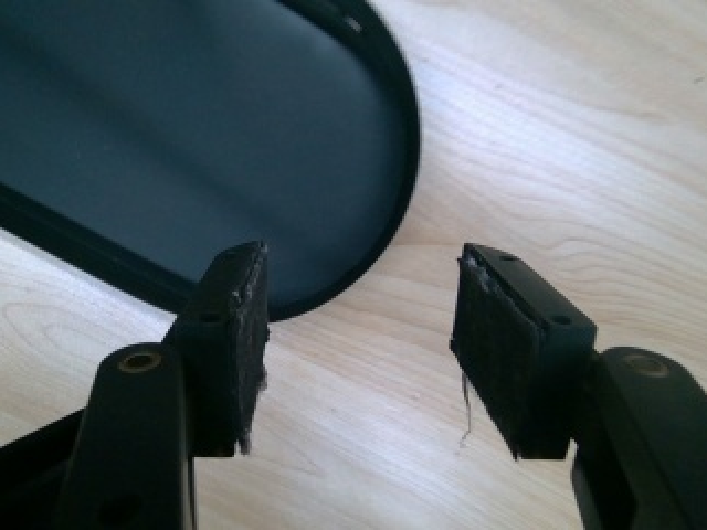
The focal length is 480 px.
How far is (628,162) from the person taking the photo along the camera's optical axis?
23.8cm

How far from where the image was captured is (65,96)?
21.1cm

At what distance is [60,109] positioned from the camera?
21.2cm

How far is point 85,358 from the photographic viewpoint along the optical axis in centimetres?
22.4

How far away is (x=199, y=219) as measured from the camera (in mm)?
221

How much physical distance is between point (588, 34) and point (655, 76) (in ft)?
0.124

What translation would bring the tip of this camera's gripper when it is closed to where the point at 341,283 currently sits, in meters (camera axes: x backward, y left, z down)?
(-0.112, 0.008, 0.002)

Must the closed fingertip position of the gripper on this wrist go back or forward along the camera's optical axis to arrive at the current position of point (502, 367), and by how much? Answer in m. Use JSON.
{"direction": "back", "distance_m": 0.027}

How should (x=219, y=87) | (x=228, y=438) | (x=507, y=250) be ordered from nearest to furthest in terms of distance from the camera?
(x=228, y=438) < (x=219, y=87) < (x=507, y=250)

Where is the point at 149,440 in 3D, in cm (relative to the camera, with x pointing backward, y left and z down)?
(-5.5, 2.4, 2.1)

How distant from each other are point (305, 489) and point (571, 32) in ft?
0.835

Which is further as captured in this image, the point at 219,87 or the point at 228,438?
the point at 219,87

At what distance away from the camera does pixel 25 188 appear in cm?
21.3

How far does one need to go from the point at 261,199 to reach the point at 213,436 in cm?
15.8

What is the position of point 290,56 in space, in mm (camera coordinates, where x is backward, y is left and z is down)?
(-217, 29, -95)

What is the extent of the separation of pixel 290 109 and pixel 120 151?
0.266 feet

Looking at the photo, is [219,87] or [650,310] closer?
[219,87]

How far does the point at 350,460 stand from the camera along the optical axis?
239 millimetres

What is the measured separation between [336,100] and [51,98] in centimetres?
13.1

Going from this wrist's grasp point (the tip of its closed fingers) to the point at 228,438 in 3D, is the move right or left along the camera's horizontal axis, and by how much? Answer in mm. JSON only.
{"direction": "left", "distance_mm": 22}

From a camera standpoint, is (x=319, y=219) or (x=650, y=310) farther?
(x=650, y=310)

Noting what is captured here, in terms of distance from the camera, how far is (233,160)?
220 mm

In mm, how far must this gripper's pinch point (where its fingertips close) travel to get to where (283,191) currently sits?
122

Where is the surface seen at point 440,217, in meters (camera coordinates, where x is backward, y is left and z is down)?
(-0.232, -0.041, -0.023)

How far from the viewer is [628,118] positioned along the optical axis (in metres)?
0.236

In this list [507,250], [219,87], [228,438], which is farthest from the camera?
[507,250]

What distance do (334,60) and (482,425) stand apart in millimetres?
190
